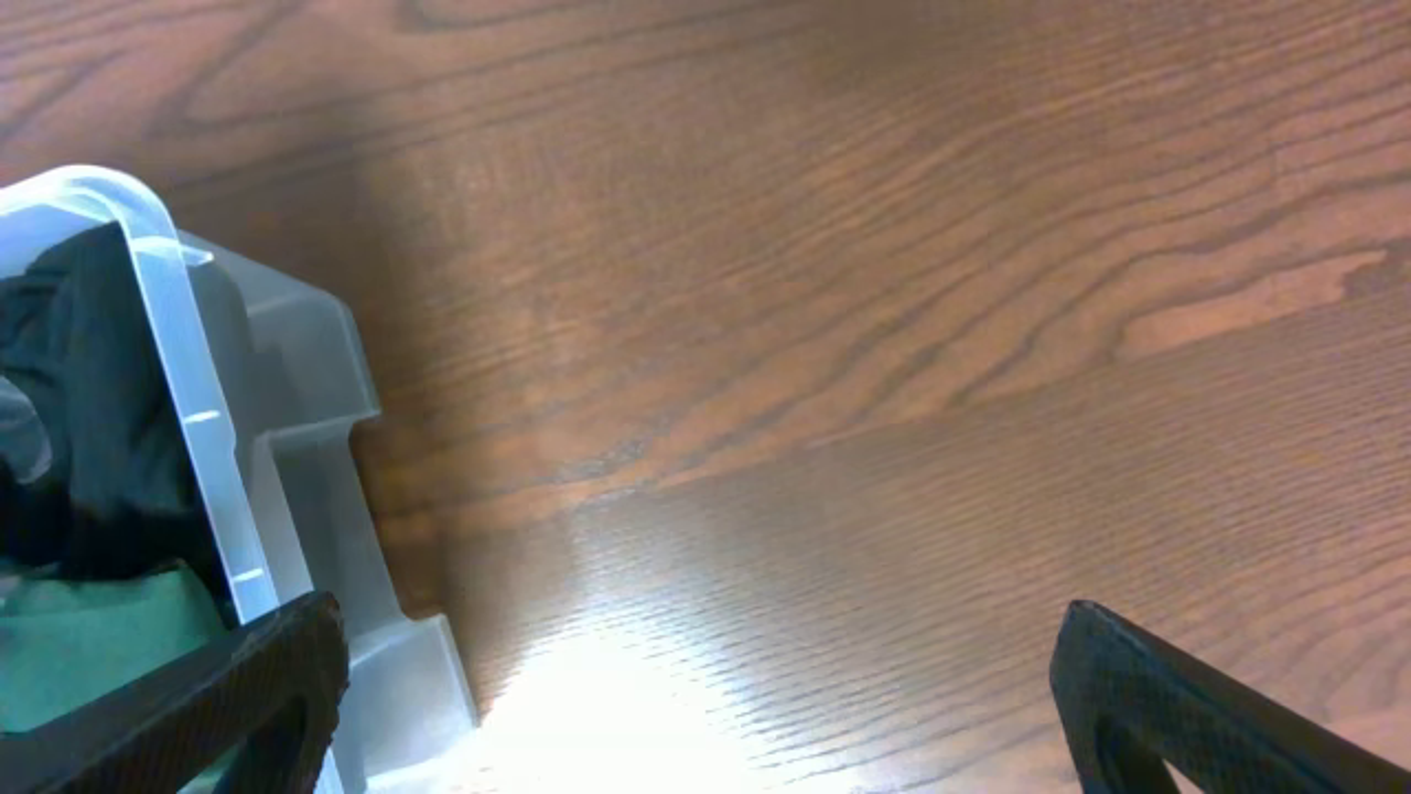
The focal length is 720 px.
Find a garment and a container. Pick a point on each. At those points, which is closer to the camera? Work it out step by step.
Garment: at (104, 519), depth: about 22.3 cm
Container: at (252, 331), depth: about 26.8 cm
Comparison: 22.3 < 26.8
Closer: garment
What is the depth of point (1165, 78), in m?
0.324
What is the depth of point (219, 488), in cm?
21.9
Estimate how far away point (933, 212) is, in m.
0.332
